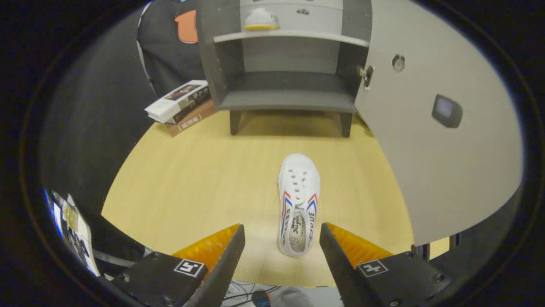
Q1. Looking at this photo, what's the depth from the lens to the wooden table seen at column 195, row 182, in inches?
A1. About 14.5 inches.

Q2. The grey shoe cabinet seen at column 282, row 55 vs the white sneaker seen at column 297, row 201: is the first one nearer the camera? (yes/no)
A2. No.

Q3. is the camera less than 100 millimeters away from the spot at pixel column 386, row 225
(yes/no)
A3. No.

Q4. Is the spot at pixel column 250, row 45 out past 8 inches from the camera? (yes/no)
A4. Yes.

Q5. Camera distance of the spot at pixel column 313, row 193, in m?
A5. About 0.291 meters.

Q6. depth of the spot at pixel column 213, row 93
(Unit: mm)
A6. About 354 millimeters.

